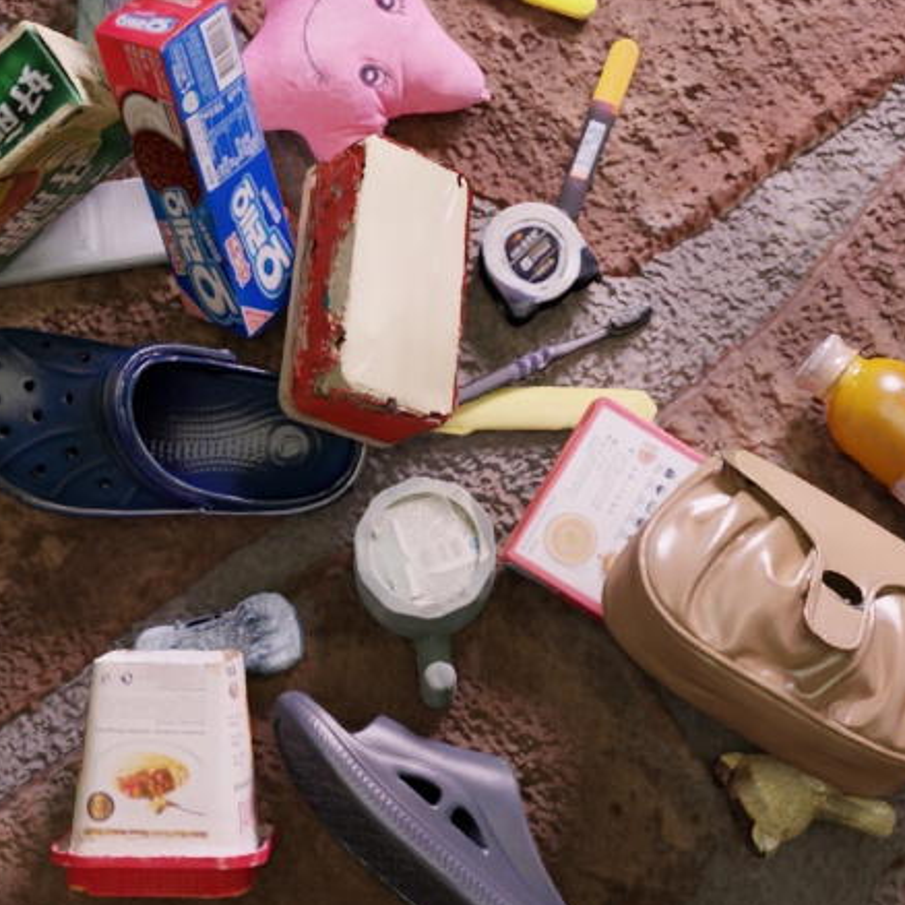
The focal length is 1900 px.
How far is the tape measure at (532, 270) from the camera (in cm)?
115.8
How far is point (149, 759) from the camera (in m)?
0.991
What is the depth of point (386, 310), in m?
1.062
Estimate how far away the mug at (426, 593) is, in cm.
108.0
